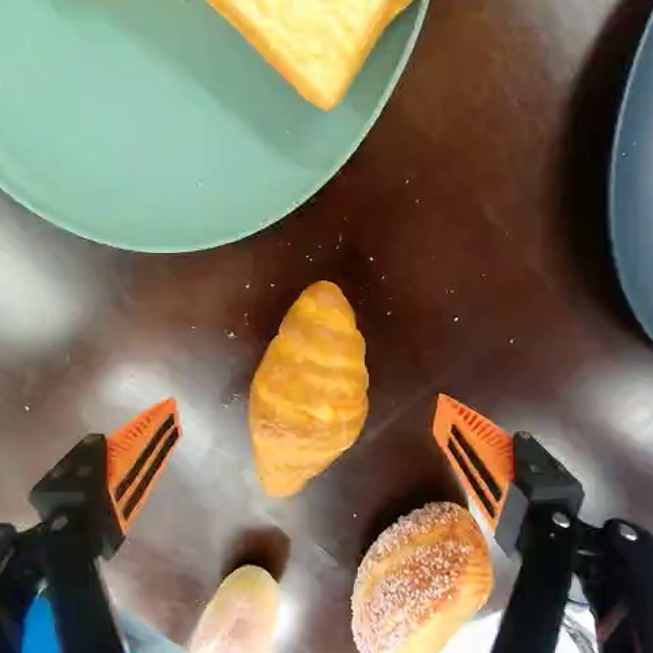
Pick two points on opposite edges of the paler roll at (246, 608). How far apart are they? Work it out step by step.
Actual size ≈ 5.9 cm
Endpoints: (204, 608), (278, 608)
Size in pixels = 278 - 204 = 74 px
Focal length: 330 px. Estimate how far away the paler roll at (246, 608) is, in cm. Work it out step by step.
Depth = focal length * actual size / size in pixels = 330 * 5.9 / 74 = 26.3 cm
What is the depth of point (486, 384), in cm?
20.0
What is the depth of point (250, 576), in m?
0.264
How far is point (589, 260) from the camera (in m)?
0.169
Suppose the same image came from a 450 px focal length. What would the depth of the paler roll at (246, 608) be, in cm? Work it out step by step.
Depth = focal length * actual size / size in pixels = 450 * 5.9 / 74 = 35.9 cm
